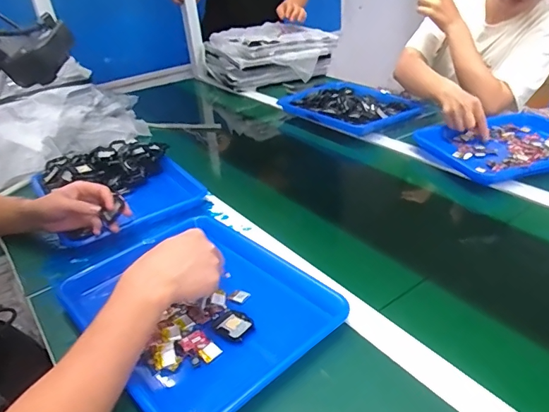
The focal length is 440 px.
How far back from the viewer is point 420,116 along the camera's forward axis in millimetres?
1038

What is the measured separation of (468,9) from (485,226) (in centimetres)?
54.5

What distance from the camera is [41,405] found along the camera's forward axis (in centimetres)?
39.2

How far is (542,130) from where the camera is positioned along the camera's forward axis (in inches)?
37.08

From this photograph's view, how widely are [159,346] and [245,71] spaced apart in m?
1.012

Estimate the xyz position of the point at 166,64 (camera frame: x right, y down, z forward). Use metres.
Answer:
(-0.461, -0.607, 1.958)

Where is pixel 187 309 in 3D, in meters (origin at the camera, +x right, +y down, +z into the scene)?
(-0.109, 0.131, 0.554)

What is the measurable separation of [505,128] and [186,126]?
74.8 cm

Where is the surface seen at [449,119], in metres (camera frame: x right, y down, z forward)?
(0.368, -0.180, 0.913)

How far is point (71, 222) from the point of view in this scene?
2.291 ft

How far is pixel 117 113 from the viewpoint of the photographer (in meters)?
1.076

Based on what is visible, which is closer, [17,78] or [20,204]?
[17,78]

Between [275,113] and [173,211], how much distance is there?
79.9cm

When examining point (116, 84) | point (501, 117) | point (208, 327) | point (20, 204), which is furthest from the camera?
point (116, 84)

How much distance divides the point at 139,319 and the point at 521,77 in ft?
3.285

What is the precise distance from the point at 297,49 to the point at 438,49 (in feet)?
1.385

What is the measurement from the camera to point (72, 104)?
100.3cm

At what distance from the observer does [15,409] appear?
40.4 cm

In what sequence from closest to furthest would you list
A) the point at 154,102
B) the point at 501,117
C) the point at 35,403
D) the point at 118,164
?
the point at 35,403, the point at 118,164, the point at 501,117, the point at 154,102

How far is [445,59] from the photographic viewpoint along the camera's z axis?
3.726ft

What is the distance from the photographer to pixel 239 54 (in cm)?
132.6

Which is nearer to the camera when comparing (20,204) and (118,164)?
(20,204)

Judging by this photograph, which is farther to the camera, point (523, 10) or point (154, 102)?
point (154, 102)
